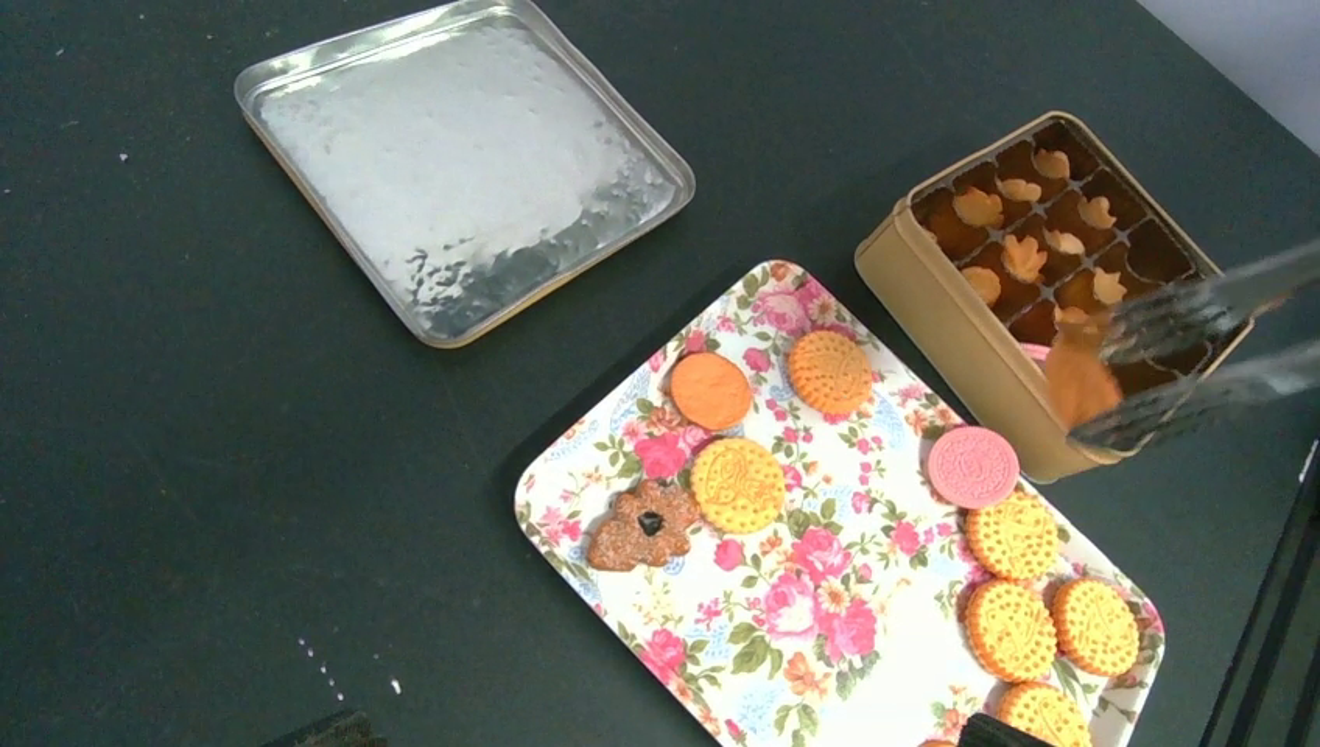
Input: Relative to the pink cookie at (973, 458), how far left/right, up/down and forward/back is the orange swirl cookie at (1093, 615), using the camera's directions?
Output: Right 2.2 inches, down 3.2 inches and back 0.6 inches
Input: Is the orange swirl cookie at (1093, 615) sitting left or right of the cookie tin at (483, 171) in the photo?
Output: Right
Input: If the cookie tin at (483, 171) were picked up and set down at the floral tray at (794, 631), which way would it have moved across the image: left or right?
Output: Right
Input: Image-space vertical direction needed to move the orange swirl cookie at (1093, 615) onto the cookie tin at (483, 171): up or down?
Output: Up
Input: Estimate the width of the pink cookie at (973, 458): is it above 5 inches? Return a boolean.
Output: False
